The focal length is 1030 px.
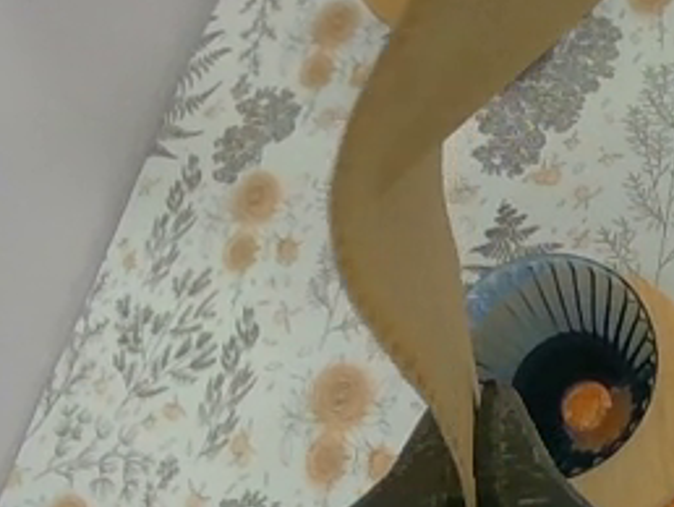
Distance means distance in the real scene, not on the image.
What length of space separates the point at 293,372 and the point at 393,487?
58.6 centimetres

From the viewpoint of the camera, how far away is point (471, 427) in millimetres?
123

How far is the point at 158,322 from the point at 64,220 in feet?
0.340

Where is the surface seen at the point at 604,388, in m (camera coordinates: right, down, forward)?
(0.122, 0.061, 0.453)

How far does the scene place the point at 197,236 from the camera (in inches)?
30.29

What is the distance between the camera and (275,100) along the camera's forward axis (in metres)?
0.784

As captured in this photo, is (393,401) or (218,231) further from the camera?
(218,231)

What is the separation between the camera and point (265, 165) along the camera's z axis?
0.764 m

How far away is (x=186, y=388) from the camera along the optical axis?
724mm

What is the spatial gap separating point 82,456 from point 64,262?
143 mm

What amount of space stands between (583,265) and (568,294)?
0.022 m

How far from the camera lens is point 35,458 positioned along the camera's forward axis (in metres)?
0.765

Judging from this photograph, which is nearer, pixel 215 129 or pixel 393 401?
pixel 393 401

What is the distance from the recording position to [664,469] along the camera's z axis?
0.402 metres

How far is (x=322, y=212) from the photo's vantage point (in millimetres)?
724

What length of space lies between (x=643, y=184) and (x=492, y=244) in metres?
0.103

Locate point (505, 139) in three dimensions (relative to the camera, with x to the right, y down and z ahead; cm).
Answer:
(11.2, -7.5, 67.5)

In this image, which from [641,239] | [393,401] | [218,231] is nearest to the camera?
[641,239]

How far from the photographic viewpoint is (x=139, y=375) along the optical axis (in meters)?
0.747

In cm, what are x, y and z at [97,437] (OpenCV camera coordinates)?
(-16.5, 13.0, 74.5)

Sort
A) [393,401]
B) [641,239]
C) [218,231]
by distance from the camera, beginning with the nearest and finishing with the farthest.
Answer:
[641,239]
[393,401]
[218,231]

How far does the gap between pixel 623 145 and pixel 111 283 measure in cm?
39.2

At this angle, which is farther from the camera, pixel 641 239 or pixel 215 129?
pixel 215 129
